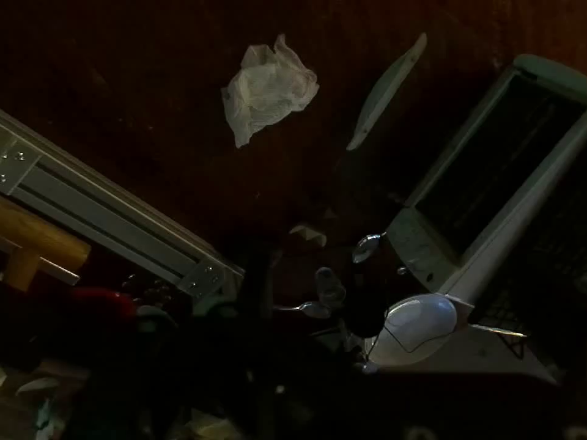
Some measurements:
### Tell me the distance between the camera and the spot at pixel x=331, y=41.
Approx. 63.3cm

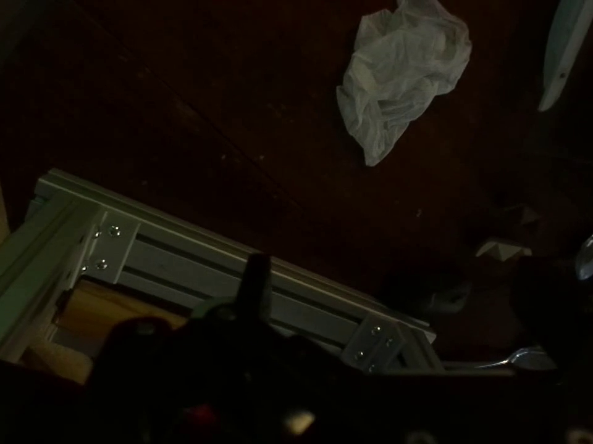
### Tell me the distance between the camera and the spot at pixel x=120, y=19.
Approx. 42.0cm

